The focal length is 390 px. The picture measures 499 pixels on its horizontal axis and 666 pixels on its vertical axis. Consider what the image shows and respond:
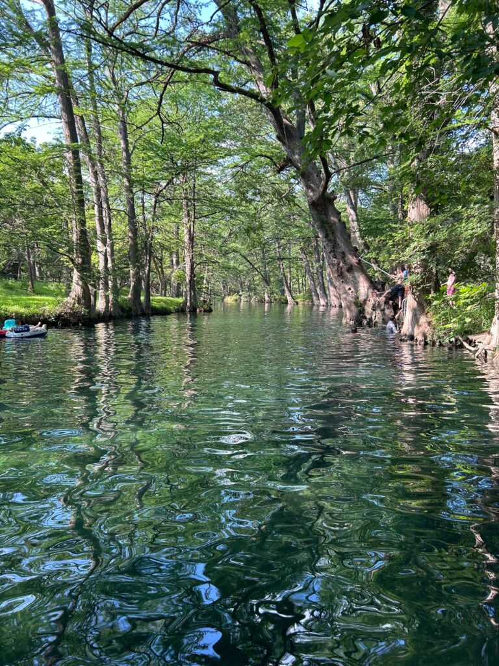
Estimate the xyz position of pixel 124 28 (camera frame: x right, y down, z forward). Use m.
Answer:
(-5.06, -12.32, 15.92)

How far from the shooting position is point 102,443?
4.03 m

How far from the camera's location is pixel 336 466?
3.44 meters

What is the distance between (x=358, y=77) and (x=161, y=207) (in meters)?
26.3

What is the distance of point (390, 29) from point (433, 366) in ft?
21.7

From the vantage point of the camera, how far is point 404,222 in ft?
41.9

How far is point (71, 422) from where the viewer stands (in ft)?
15.4

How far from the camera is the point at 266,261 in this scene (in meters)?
47.9

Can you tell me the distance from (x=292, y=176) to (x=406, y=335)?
6.48m

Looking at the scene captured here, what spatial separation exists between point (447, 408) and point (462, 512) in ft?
9.44

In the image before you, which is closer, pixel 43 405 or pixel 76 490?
pixel 76 490

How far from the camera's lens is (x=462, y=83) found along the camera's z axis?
15.7 ft

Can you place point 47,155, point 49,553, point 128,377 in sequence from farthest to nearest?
point 47,155
point 128,377
point 49,553

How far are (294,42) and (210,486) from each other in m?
3.65

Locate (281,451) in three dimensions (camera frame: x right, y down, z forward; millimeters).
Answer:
(305, 1142, 3811)

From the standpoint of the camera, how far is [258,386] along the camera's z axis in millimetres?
6590

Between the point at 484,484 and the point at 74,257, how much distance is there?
1815cm

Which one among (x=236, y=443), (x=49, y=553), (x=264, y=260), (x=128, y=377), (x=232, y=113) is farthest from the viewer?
(x=264, y=260)

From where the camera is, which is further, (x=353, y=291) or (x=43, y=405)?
(x=353, y=291)

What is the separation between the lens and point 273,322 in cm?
2233

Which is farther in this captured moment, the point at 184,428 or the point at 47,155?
the point at 47,155

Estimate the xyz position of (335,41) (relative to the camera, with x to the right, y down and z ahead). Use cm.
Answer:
(77, -259, 351)

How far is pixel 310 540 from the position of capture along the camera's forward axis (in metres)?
2.38
